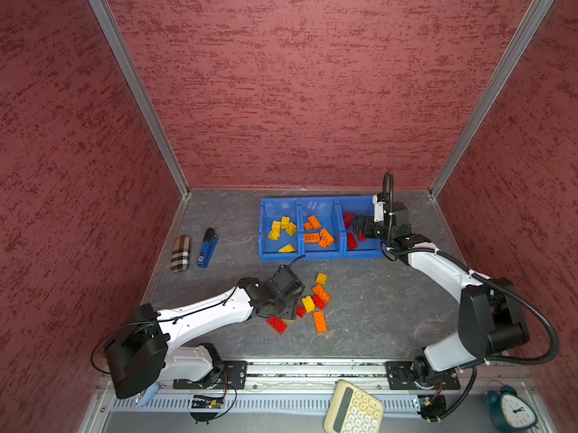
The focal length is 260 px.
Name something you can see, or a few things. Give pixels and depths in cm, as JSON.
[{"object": "plaid brown glasses case", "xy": [181, 246], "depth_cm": 100.1}, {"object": "dark green alarm clock", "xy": [510, 411], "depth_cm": 67.2}, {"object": "cream calculator", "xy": [352, 409], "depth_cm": 69.2}, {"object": "orange lego", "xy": [319, 319], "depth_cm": 85.7}]
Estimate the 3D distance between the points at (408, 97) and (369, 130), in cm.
17.0
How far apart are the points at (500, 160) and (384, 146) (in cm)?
39.2
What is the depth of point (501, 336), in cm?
45.1
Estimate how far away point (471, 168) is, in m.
1.020
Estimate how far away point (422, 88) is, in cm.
89.5
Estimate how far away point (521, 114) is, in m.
0.789
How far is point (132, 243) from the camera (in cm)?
89.4
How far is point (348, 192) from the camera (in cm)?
124.1
